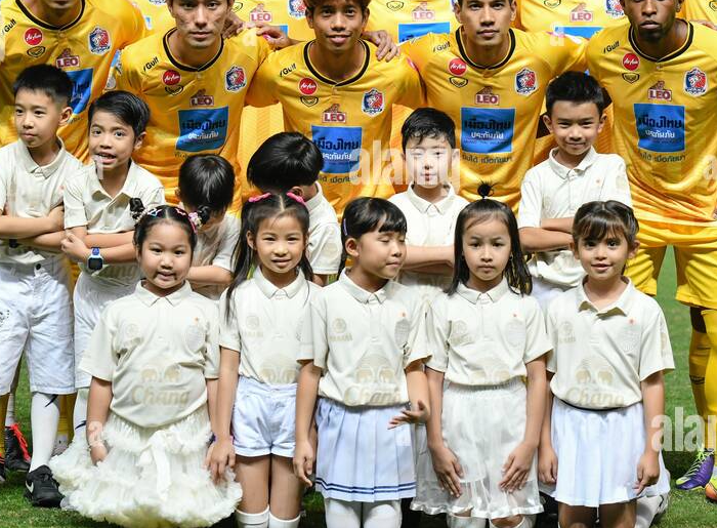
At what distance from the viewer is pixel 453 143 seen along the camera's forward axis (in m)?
5.63

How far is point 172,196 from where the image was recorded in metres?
5.91

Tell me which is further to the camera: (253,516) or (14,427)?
(14,427)

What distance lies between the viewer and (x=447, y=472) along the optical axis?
513 centimetres

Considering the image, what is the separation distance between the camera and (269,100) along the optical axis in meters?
6.11

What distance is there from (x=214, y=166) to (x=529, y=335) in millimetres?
1359

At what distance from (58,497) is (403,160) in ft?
6.14

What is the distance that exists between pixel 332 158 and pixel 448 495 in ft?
4.98

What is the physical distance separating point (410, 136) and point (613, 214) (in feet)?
2.98

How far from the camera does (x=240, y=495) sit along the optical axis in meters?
5.23

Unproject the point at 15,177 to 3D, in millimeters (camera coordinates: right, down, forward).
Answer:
(-1352, -341, 5737)

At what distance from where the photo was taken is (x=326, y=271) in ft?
18.6

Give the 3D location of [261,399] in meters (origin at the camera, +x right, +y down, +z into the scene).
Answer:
(-0.35, 0.49, 5.29)

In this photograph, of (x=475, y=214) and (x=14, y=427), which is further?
(x=14, y=427)

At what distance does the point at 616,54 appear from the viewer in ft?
19.1

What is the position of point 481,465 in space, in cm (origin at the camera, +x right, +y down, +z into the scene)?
(44, 72, 517)

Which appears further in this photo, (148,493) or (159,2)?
(159,2)

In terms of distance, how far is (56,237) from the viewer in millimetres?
5669

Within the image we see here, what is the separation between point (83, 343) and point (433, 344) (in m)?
1.45

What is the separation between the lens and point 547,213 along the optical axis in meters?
5.61

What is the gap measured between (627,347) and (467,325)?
0.58 m
